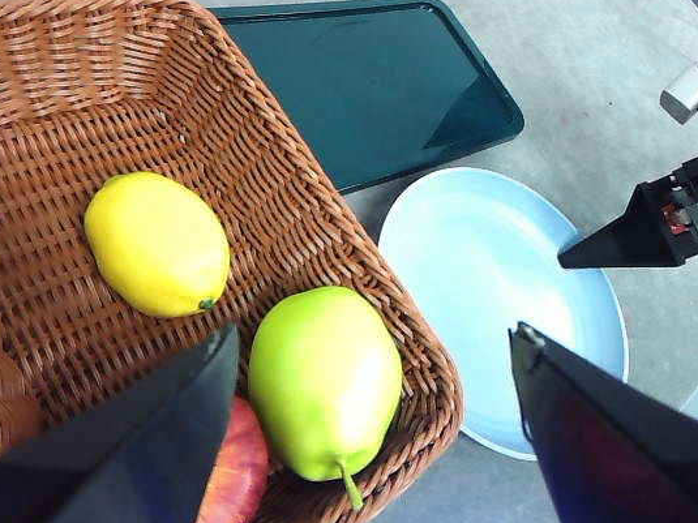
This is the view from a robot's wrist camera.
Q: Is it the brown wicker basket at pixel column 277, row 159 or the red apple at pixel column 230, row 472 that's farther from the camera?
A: brown wicker basket
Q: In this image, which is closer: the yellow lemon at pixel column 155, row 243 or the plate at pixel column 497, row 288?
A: yellow lemon
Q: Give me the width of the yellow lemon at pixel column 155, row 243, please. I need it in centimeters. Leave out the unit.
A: 7.6
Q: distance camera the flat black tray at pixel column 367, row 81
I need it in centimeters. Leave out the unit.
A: 47.1
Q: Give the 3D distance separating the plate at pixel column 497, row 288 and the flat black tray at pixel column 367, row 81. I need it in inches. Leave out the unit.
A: 7.5
